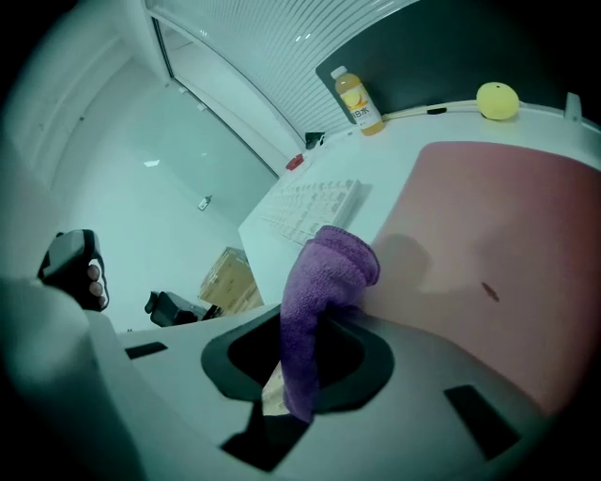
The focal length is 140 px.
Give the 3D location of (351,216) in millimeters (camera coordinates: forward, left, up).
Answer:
(205, -73, 32)

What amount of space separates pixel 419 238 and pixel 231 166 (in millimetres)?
1768

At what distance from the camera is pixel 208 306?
1.931 meters

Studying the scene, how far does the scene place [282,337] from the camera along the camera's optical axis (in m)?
0.080

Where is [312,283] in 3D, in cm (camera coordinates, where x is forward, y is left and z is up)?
(8.2, -0.6, -2.7)

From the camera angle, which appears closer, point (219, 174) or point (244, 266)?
point (219, 174)

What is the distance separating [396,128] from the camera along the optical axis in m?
0.263

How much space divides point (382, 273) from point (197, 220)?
1946mm

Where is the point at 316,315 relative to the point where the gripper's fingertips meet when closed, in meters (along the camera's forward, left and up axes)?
(-0.027, -0.016, 0.007)

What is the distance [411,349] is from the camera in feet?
0.247

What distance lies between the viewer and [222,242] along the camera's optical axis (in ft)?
5.719

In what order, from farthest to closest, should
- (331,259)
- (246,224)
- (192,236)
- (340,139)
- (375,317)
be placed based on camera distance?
(192,236) → (246,224) → (340,139) → (375,317) → (331,259)

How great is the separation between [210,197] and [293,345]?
182.7 cm

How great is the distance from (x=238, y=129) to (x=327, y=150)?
4.481 feet

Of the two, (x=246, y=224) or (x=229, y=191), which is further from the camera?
(x=229, y=191)

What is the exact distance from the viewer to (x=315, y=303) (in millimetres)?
79

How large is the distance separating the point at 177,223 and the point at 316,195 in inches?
76.28

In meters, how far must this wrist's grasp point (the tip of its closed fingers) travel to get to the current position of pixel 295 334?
0.030

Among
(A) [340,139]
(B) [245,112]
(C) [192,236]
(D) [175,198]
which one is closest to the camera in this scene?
(A) [340,139]

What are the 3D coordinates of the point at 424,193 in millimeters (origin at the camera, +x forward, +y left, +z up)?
(139, -150, 54)

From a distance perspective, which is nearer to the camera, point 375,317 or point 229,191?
point 375,317

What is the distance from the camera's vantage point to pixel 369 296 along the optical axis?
4.91 inches

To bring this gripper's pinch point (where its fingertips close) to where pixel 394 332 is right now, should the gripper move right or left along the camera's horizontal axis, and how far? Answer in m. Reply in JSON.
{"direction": "right", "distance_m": 0.082}

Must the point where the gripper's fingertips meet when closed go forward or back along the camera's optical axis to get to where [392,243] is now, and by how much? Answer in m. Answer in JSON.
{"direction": "forward", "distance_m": 0.032}

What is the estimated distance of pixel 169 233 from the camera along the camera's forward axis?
1.398 meters

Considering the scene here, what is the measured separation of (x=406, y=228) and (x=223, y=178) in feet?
5.804

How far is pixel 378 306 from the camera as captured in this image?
0.114 meters
